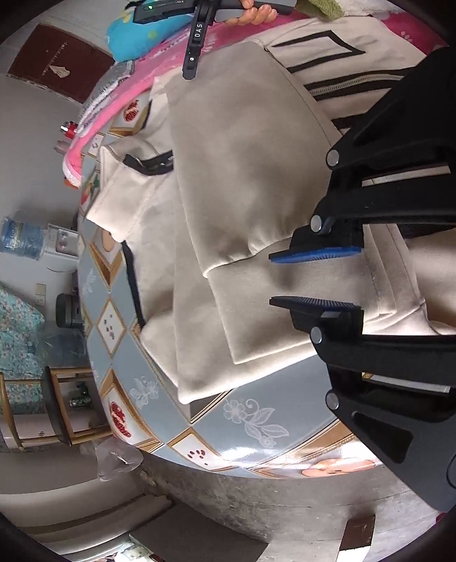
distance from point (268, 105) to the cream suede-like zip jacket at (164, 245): 7.4 inches
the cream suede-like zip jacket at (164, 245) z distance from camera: 8.6 inches
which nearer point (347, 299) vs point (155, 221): Point (347, 299)
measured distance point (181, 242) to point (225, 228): 2.2 inches
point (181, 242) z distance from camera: 7.9 inches
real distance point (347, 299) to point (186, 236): 5.8 inches
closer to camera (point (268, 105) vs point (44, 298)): Point (268, 105)
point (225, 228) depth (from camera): 6.5 inches
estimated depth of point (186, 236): 7.8 inches
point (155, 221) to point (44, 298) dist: 66.9 inches
